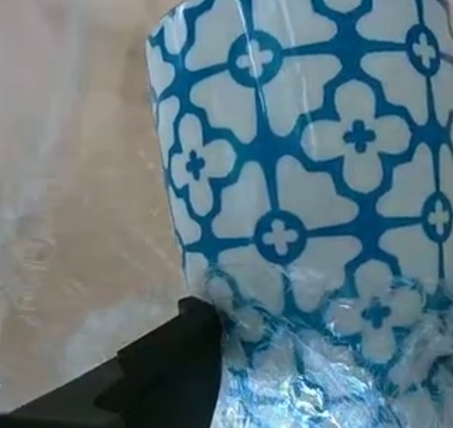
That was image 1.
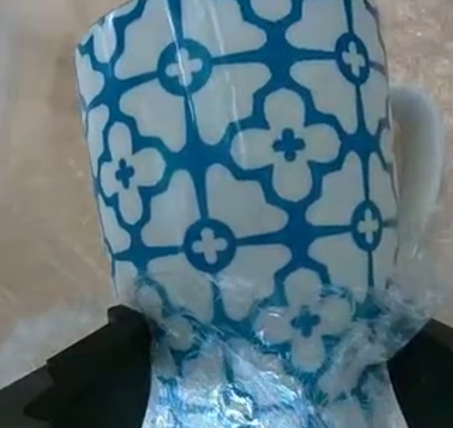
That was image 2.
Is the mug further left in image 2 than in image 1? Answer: yes
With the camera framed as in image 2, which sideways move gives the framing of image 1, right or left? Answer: left
